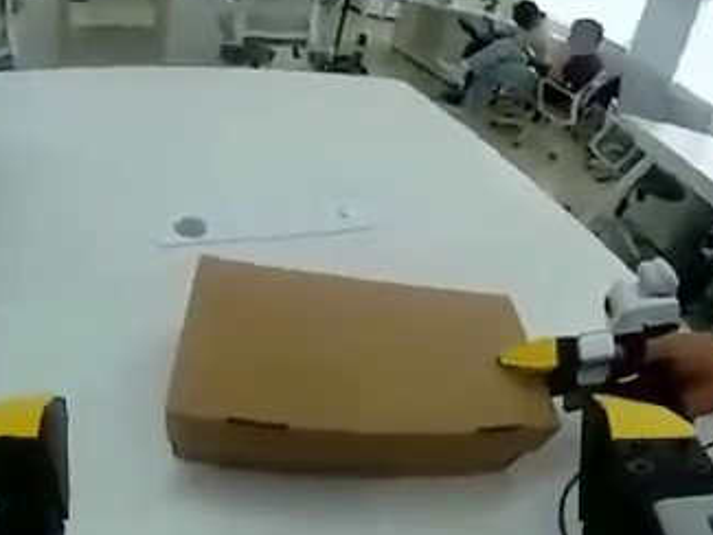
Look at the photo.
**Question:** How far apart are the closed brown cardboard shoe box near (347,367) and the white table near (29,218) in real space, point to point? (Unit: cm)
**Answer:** 43.1 centimetres

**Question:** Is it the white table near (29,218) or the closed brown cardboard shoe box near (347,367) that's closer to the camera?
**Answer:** the closed brown cardboard shoe box

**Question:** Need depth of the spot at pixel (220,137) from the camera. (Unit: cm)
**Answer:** 72.9 centimetres

